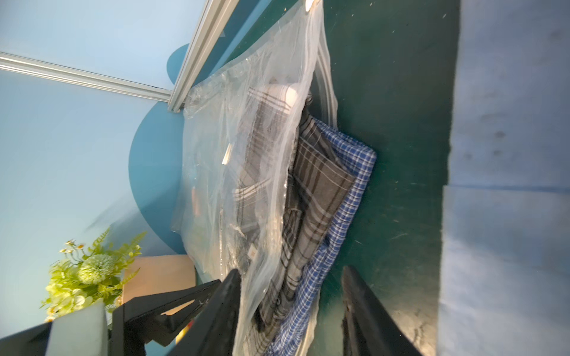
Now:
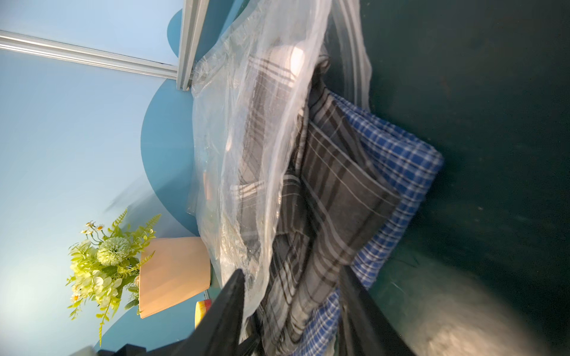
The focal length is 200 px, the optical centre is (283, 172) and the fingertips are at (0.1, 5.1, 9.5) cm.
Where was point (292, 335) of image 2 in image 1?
[288, 294]
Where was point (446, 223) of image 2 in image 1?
[381, 194]
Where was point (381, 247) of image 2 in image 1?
[346, 213]
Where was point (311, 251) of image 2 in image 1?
[302, 222]
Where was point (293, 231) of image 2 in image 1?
[290, 210]
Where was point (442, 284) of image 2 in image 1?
[382, 232]
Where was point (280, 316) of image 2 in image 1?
[279, 280]
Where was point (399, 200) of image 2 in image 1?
[354, 179]
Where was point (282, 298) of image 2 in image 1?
[280, 265]
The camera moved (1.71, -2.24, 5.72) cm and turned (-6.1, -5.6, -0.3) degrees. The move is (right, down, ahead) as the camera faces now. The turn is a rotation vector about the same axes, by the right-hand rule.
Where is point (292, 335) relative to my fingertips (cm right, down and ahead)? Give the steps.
In image 1: (288, 294)
Lens distortion: small
Corrected for the turn = (288, 294) rotated by (6.1, 5.6, 0.3) degrees = (306, 267)
Shift in y = 267 - 335 = -68 px
Pixels from centre = 267 - 172 = 95 px
Depth = (focal length × move down - pixels from centre × move ahead) / shift = (200 × (-2.24) - 95 × 5.72) / (-68) = (-448 - 543.4) / (-68) = -991.4 / (-68) = 14.6 cm
Right of the camera ≈ 0.7 cm
Down from the camera ≈ 11.2 cm
Offset = (right, down, depth) - fingertips = (0.7, 11.2, 14.6) - (0.1, 5.1, 9.5) = (0.6, 6.1, 5.1) cm
Would closing now pinch that exact spot? no
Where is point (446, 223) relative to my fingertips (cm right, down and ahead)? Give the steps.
In image 1: (381, 194)
Lens distortion: small
Corrected for the turn = (381, 194) rotated by (6.1, 5.6, 0.3) degrees = (406, 174)
Shift in y = 174 - 223 = -49 px
Pixels from centre = 174 - 172 = 2 px
Depth = (focal length × move down - pixels from centre × move ahead) / shift = (200 × (-2.24) - 2 × 5.72) / (-49) = (-448 - 11.44) / (-49) = -459.44 / (-49) = 9.4 cm
Right of the camera = (x - centre x) × depth / focal length = (446 - 283) × 9.4 / 200 = 7.7 cm
Down from the camera = (y - centre y) × depth / focal length = (223 - 172) × 9.4 / 200 = 2.4 cm
Offset = (right, down, depth) - fingertips = (7.7, 2.4, 9.4) - (0.1, 5.1, 9.5) = (7.6, -2.7, -0.1) cm
Would closing now pinch that exact spot? no
